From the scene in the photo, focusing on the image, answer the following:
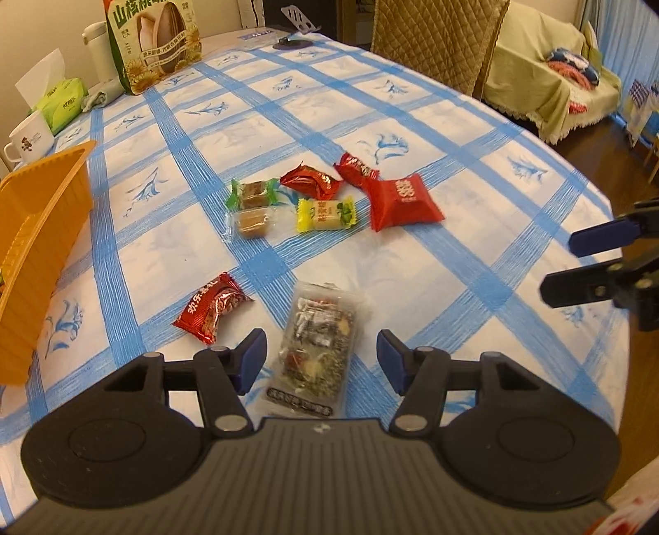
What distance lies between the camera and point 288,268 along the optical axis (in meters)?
0.215

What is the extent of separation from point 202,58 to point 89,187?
474mm

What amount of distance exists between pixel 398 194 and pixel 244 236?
119 millimetres

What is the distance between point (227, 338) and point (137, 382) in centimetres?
11.0

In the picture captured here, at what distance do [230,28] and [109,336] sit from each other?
133.8cm

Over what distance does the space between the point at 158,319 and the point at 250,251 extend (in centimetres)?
8.5

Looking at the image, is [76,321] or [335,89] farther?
[335,89]

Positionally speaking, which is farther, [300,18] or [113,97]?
[300,18]

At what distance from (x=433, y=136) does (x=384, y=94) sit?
0.116 m

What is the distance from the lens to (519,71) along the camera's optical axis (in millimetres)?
1243

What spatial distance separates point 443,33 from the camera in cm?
64.8

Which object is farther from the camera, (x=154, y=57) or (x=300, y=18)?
(x=300, y=18)

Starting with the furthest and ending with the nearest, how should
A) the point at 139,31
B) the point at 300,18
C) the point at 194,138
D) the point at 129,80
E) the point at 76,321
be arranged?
1. the point at 300,18
2. the point at 129,80
3. the point at 139,31
4. the point at 194,138
5. the point at 76,321

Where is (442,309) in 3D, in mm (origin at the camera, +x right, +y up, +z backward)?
(81, -33, -193)

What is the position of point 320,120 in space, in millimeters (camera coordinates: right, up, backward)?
(-1, 162, -330)

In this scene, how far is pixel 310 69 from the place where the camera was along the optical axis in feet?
1.425

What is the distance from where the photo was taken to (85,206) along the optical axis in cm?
25.3

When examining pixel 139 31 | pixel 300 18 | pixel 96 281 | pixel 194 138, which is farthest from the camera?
pixel 300 18

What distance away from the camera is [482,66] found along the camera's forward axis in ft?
2.102

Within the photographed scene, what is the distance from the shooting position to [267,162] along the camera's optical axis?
286 millimetres

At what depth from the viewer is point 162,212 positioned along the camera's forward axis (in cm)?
25.5

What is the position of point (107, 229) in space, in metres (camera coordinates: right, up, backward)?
(-0.210, 0.031, -0.248)

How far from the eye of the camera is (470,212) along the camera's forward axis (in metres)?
0.242
